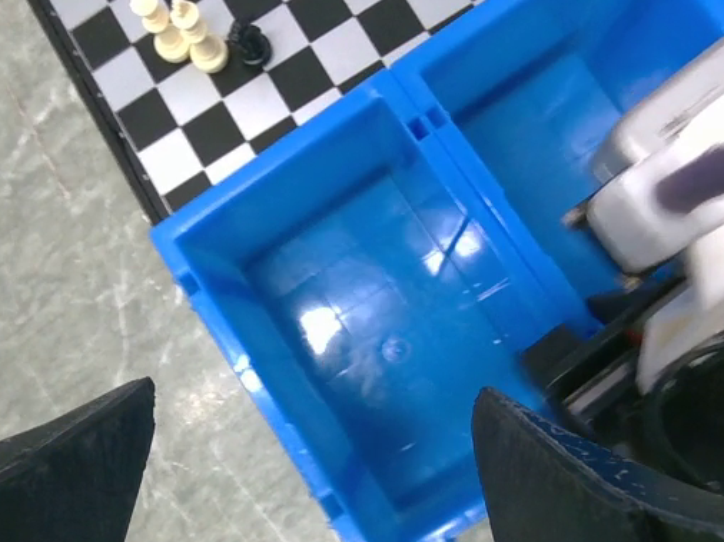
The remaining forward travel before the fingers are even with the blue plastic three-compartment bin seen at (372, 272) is 19.7 centimeters.
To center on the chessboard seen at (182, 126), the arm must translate left.
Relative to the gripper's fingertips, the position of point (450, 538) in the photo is lower.
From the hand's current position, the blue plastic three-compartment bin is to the right.
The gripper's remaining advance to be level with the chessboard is 27.4 centimeters.
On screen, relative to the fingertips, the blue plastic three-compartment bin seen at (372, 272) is higher.
